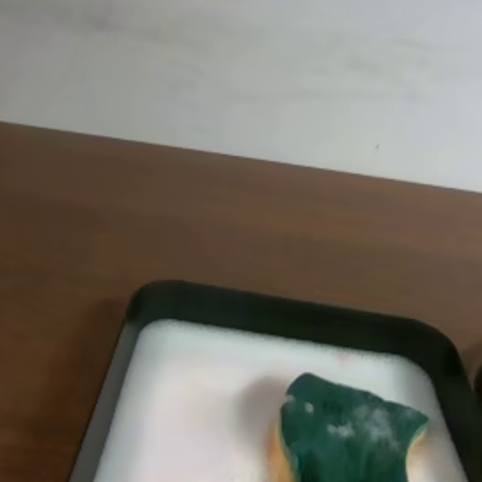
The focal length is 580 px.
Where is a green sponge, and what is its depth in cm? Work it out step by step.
Pixel: (346, 433)
Opposite edges: (272, 452), (406, 452)
Span in the image = 406 − 272 = 134 px
Actual span ≈ 6.1 cm
Depth = focal length × actual span / span in the image = 580 × 6.1 / 134 = 26.4 cm
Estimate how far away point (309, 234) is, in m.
0.472
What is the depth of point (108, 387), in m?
0.292
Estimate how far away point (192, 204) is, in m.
0.498
